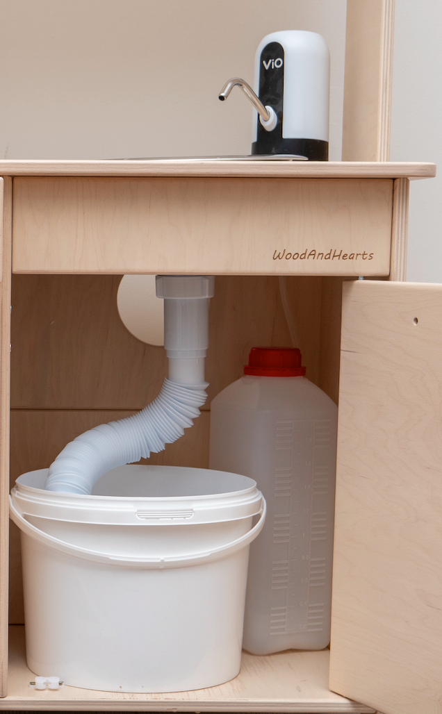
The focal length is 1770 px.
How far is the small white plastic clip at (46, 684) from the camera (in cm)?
165.8
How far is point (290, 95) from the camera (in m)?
1.78
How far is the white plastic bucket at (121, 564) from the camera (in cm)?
165.6
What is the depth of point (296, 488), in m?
1.81
